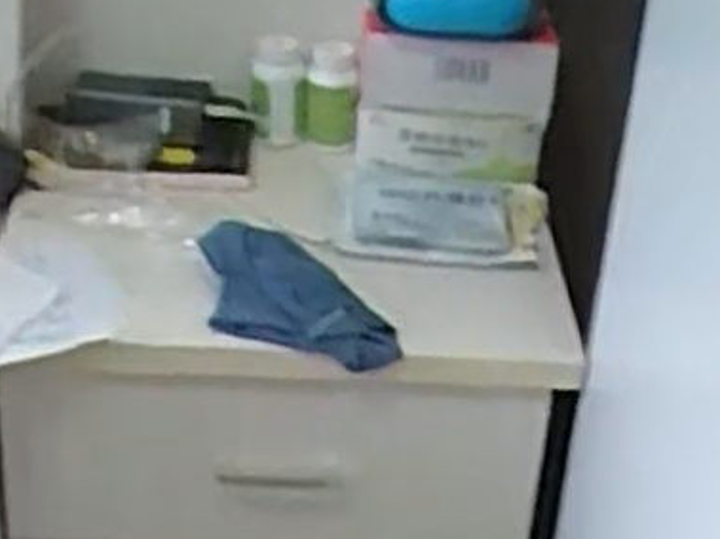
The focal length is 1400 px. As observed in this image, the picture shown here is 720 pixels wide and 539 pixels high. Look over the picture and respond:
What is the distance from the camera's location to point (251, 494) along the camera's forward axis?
1167 mm

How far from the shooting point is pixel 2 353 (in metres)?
1.057

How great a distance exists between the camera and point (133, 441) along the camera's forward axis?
1.124m

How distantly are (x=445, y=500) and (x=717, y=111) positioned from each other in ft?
1.338

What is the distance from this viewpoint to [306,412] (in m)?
1.117

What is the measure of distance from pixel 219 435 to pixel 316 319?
0.400ft

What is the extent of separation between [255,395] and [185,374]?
0.058m

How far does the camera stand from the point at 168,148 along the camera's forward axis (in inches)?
49.62

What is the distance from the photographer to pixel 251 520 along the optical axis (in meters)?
1.191

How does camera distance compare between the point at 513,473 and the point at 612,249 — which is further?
the point at 513,473

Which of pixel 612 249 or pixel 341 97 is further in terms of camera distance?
pixel 341 97

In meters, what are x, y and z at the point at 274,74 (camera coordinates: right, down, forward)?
(-0.084, -0.190, 1.373)

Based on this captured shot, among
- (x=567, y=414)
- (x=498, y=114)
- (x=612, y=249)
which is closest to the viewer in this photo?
(x=612, y=249)

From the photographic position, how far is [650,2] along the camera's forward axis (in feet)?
3.002

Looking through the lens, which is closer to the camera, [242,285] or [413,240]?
[242,285]

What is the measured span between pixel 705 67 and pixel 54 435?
0.574 m

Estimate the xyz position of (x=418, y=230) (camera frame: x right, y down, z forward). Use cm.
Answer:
(5.1, -3.4, 121.7)

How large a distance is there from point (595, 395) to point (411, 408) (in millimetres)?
153

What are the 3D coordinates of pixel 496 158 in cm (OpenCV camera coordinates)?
(12.7, -10.3, 130.2)

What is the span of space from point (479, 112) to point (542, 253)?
5.48 inches

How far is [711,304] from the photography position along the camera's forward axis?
3.635 ft

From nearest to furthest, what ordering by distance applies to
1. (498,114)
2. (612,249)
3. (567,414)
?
(612,249) < (567,414) < (498,114)

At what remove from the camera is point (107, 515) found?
1.181 meters
